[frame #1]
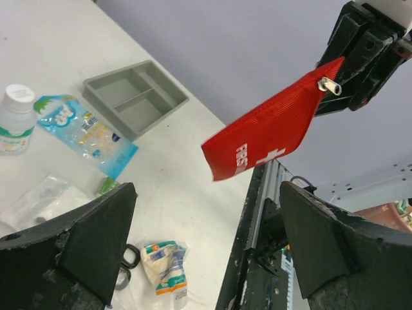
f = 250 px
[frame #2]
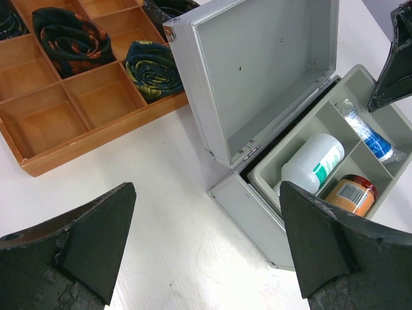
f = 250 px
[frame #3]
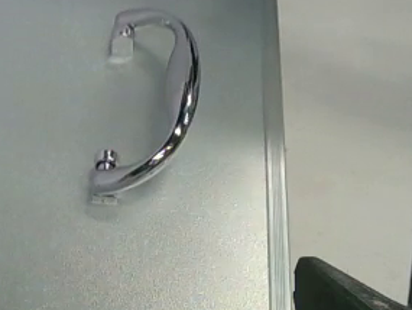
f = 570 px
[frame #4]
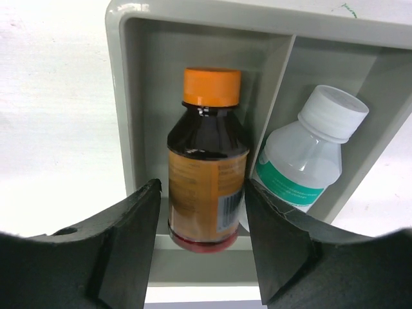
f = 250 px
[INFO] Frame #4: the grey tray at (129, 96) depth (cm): 11.2
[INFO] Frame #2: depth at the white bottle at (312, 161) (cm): 27.4
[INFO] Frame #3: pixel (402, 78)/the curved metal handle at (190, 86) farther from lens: pixel (402, 78)
